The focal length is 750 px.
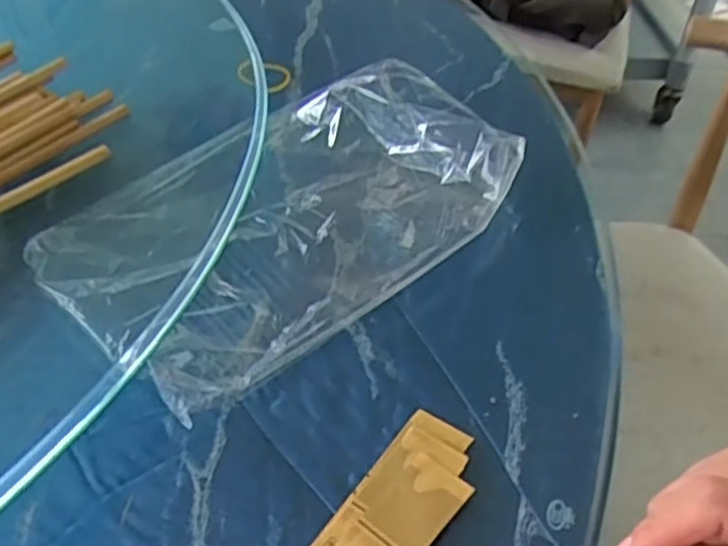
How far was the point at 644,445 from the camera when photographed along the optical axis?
0.724 metres

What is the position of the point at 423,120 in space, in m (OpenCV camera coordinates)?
(0.038, -0.099, 0.482)

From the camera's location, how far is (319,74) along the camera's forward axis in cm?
62.4

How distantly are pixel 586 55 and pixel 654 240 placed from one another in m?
0.529

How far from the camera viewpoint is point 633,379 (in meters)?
0.776

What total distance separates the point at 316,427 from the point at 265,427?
0.082ft

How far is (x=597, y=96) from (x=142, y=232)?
1.095 metres

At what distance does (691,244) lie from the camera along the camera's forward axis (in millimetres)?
976

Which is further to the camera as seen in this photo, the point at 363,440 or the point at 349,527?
the point at 363,440

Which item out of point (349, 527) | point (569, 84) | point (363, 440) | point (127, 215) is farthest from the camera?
point (569, 84)

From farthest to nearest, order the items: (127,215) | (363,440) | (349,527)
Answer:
(127,215) > (363,440) > (349,527)

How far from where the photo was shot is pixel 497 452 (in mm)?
356

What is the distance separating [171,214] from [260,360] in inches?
4.87

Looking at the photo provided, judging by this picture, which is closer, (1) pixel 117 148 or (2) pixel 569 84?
(1) pixel 117 148

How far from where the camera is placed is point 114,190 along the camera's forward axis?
1.522ft

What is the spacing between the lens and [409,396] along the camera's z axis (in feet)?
1.257

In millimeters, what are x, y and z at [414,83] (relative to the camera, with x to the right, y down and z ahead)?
(37, -139, 551)

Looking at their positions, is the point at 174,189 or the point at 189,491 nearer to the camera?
the point at 189,491

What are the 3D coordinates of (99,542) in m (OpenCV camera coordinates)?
(-0.113, 0.116, 0.320)

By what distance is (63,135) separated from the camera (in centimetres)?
47.5

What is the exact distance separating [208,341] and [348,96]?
0.200m

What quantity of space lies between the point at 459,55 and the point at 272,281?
0.325 metres

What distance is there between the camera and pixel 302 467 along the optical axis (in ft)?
1.148
